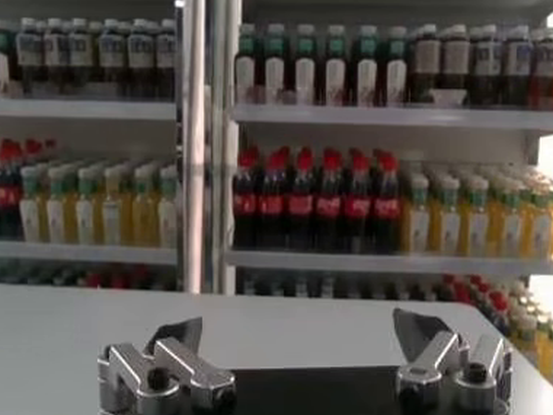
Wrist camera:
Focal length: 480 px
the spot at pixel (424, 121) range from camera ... 1.130 meters
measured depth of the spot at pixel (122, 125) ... 1.523 meters
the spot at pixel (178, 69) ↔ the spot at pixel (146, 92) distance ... 0.214 meters
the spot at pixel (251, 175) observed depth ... 1.192 meters
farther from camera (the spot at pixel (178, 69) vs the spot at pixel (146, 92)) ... the spot at pixel (146, 92)
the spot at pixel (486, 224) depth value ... 1.153 meters
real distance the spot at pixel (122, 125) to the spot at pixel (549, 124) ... 1.192 meters
